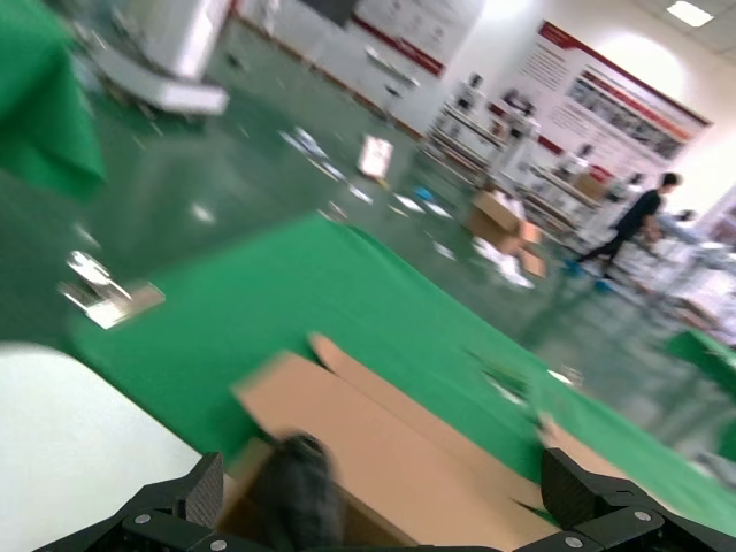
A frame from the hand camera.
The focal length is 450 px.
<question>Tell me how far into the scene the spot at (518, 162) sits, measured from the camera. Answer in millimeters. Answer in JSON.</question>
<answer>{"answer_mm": 7013}</answer>
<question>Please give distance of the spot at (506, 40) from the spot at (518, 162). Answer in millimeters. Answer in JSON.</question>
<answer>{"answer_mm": 1774}</answer>
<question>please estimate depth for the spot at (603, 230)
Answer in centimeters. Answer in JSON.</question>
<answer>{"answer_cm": 693.4}</answer>
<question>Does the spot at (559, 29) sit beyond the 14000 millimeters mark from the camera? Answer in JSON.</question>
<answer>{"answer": false}</answer>
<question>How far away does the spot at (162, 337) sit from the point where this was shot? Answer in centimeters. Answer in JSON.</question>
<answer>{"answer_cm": 40.6}</answer>
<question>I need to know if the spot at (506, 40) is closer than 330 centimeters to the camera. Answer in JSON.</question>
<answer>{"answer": false}</answer>
